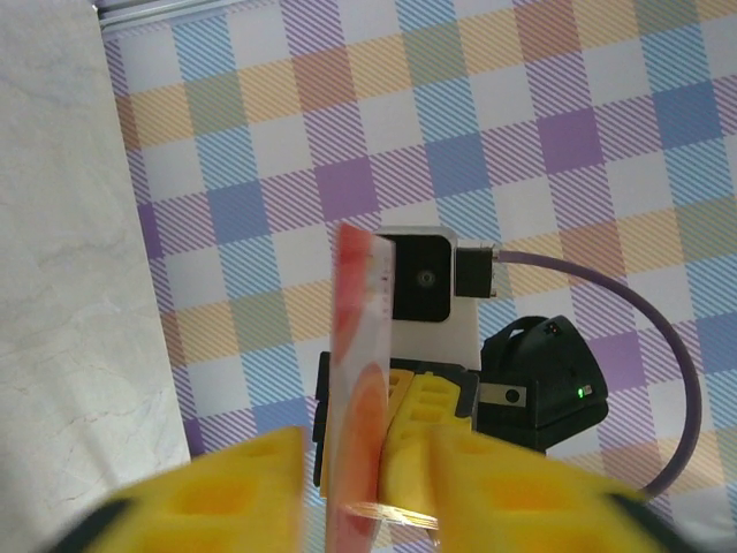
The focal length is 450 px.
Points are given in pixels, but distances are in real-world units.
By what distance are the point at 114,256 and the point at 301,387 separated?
13.23 inches

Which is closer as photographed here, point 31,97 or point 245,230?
point 31,97

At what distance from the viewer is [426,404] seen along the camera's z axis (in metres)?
0.156

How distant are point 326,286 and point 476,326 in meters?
0.525

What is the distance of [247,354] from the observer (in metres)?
0.726

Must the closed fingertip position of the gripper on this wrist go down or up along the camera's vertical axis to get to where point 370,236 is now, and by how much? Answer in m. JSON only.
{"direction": "up", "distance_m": 0.045}

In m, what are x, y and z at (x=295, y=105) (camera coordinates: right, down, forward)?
(-0.106, -0.275, 0.717)

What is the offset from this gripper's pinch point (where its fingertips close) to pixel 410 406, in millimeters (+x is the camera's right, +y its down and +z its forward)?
(16, 8, 61)

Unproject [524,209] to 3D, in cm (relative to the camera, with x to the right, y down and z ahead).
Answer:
(25.5, -10.8, 70.8)

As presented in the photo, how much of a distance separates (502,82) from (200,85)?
18.84 inches

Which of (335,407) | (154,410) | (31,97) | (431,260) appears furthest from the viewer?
(154,410)

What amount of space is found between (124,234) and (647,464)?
0.856 metres

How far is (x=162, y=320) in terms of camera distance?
72.6cm

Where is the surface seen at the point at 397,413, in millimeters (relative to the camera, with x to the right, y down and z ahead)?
(12, 44, 148)

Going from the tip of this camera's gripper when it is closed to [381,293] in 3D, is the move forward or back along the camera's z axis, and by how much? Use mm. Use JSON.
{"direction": "forward", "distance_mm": 26}

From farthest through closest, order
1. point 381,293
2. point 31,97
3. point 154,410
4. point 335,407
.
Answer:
1. point 154,410
2. point 31,97
3. point 381,293
4. point 335,407

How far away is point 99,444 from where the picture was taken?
46.3cm

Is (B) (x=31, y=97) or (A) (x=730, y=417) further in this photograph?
(A) (x=730, y=417)

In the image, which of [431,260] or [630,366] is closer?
[431,260]

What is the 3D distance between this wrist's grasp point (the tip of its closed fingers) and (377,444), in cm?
3.3

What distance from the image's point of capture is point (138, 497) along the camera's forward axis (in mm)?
63

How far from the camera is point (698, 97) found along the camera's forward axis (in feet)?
2.271

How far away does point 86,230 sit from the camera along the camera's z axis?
20.27 inches

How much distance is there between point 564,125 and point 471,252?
0.612m

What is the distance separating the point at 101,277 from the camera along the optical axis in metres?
0.524

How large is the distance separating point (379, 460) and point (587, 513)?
0.247ft

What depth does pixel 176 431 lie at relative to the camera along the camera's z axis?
0.623 m
